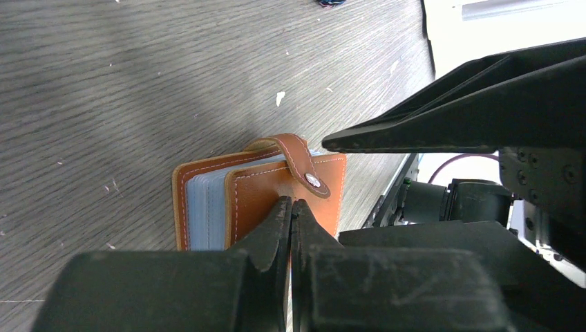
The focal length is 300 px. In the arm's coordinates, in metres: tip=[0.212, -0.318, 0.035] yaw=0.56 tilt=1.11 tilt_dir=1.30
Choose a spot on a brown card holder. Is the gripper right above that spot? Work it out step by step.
Brown card holder: at (304, 178)
Going straight down, the gripper lands at: (243, 193)
Gap right in the image ≈ 0.007 m
Gap up in the image ≈ 0.012 m
Image right, in the arm's axes = (cos(yaw), sin(yaw)) = (cos(0.56), sin(0.56)) = (0.847, 0.531)
Image up, in the arm's axes = (-sin(yaw), cos(yaw)) = (-0.531, 0.847)
Move = gap right × image right + gap up × image up = 0.007 × (0.847, 0.531) + 0.012 × (-0.531, 0.847) = (0.000, 0.014) m
Target = tip + move = (0.212, -0.318) + (0.000, 0.014) = (0.212, -0.304) m
Length of the move = √(0.000² + 0.014²) = 0.014 m
Lined up (within 0.02 m)? 0.014 < 0.02, so yes
